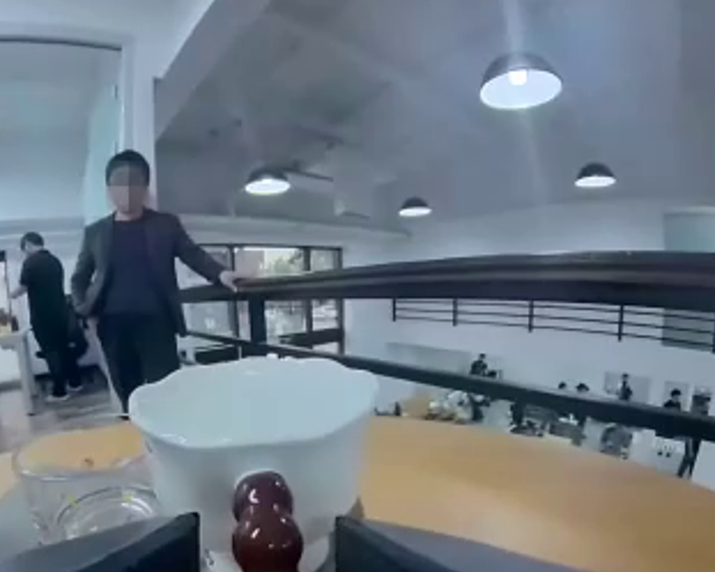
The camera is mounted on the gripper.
Between the handle at pixel column 274, row 568 and the surface at column 352, row 81, the distance is 4.41 metres.
The direct distance between the surface at column 143, row 53 and the surface at column 523, row 465 works out to 2.19 metres.
From the lens, the handle at pixel column 274, row 568 is about 0.07 metres away.
The camera is separated from the surface at column 373, row 118 by 4.55 metres.
The range offset of the surface at column 580, row 354 beyond the surface at column 352, row 81 is 1.27 metres.
